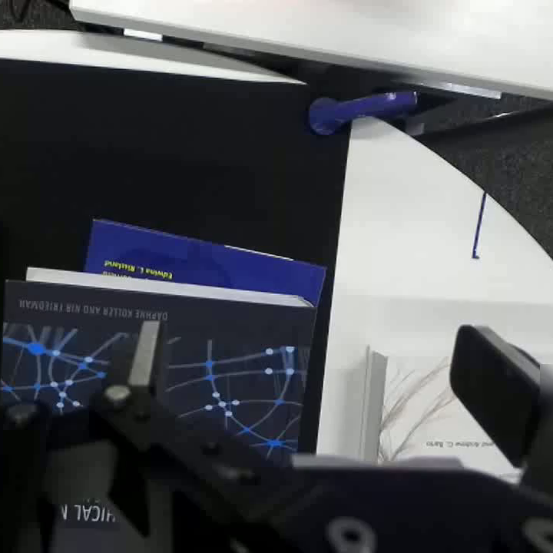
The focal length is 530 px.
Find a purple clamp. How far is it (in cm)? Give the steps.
Location: (384, 106)
Endpoints: (309, 117), (412, 109)
Span in pixels = sqrt((412 - 309)^2 + (117 - 109)^2) = 103 px
Real span ≈ 8.4 cm
Depth = focal length * real span / span in pixels = 530 * 8.4 / 103 = 43.2 cm
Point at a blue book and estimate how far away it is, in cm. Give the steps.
Location: (138, 252)
Endpoints: (89, 245), (324, 281)
Span in pixels = sqrt((324 - 89)^2 + (281 - 245)^2) = 238 px
Real span ≈ 18.5 cm
Depth = focal length * real span / span in pixels = 530 * 18.5 / 238 = 41.2 cm
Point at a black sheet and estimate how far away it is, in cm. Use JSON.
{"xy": [49, 144], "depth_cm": 41.9}
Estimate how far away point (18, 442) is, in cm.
9.9
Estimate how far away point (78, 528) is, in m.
0.374
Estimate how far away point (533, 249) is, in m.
0.461
